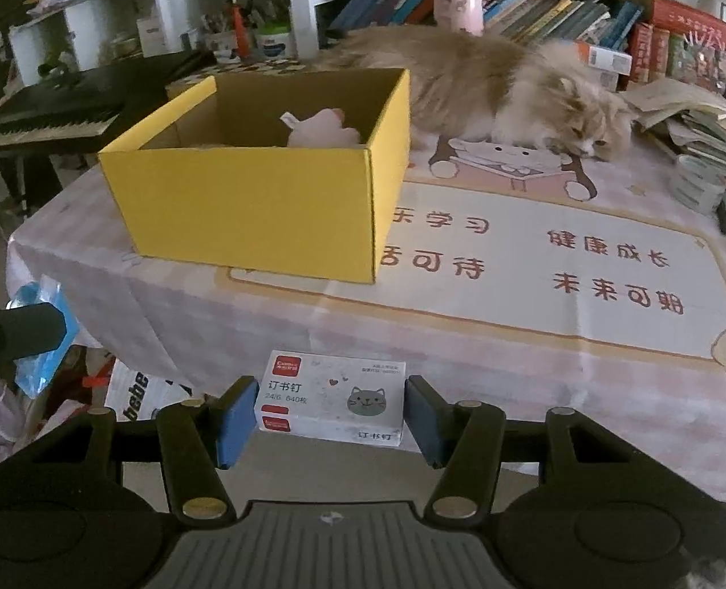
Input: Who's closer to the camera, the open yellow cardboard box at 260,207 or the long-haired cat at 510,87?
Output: the open yellow cardboard box
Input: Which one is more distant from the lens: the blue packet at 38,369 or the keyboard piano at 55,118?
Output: the keyboard piano
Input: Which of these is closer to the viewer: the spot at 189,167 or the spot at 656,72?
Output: the spot at 189,167
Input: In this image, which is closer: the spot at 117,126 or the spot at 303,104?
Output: the spot at 303,104
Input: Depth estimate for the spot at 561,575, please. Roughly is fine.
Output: 0.04 metres
